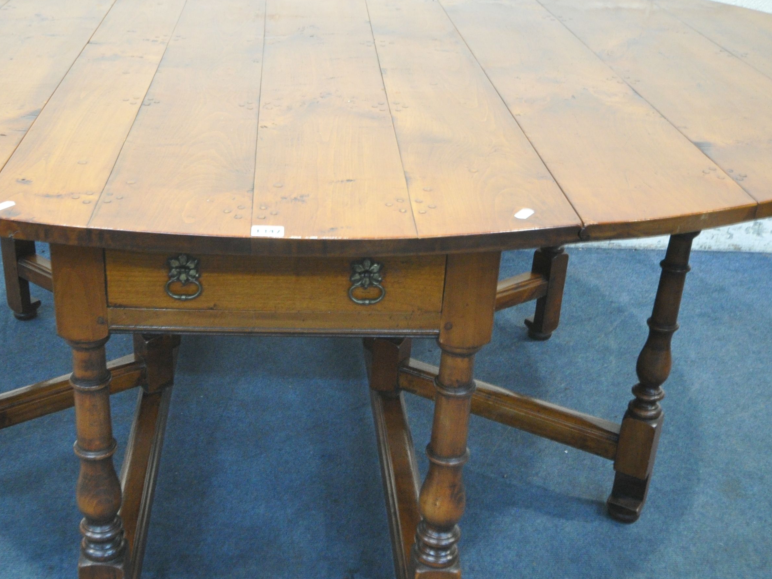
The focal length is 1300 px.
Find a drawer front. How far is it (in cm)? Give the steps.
Location: (274, 284)
Endpoints: (106, 279), (440, 287)
Apparent size = √((440 − 106)² + (287 − 279)²) = 334 px
Physical size ≈ 48.7 cm
Depth = focal length × physical size ÷ apparent size = 1300 × 48.7 ÷ 334 = 189.6 cm
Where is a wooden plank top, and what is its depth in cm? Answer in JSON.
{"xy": [273, 106], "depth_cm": 211.4}
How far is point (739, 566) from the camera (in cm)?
259.8
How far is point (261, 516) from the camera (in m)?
2.728
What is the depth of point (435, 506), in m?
2.161
